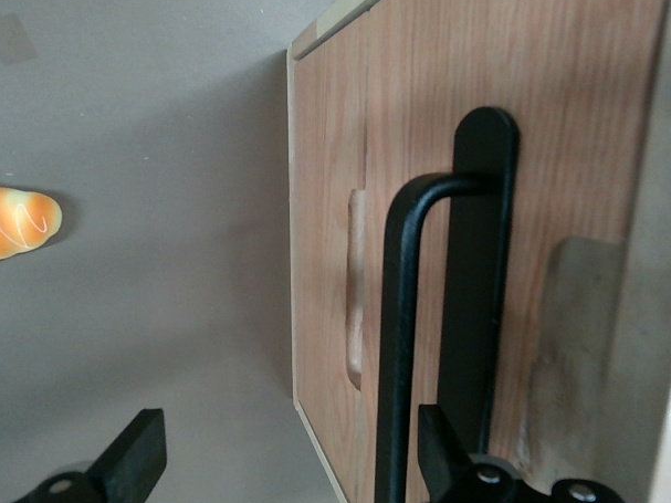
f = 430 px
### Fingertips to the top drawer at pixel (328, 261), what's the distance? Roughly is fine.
6 inches

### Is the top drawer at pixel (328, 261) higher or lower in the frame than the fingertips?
higher

